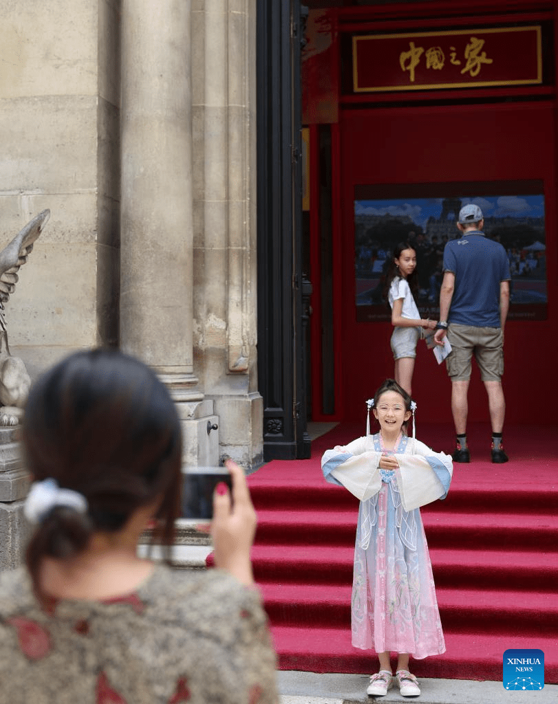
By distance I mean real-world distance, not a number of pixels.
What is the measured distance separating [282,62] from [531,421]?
205 inches

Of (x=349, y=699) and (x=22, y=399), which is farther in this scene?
(x=22, y=399)

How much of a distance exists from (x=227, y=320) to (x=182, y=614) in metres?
5.63

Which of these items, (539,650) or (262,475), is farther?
(262,475)

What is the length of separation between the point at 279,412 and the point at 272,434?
0.18 meters

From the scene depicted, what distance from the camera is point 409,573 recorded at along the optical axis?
419 cm

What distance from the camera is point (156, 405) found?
122 cm

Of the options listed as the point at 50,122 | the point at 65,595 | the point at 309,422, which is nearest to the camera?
the point at 65,595

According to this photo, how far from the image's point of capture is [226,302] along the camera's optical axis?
6852 millimetres

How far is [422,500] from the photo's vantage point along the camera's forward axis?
416cm

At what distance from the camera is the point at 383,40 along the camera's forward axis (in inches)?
436

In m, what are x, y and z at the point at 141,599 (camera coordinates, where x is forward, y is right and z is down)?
(1.24, -0.17, 0.31)

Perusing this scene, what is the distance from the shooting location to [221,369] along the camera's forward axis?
6.86m

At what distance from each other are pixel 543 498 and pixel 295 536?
4.75ft

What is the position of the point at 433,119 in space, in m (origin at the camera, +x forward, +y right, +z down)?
(11.03, 1.74, -2.61)

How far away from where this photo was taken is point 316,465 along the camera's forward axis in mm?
6883

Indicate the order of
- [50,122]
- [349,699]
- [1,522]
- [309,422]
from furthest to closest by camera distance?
[309,422], [50,122], [1,522], [349,699]

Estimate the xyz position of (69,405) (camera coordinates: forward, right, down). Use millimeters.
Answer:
(1199, -257, 65)

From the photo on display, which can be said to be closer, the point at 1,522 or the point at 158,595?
the point at 158,595

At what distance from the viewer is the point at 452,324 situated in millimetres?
7059

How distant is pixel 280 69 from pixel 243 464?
2.93m

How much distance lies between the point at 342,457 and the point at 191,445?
2.16 meters

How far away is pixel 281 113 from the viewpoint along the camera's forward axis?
7.26m
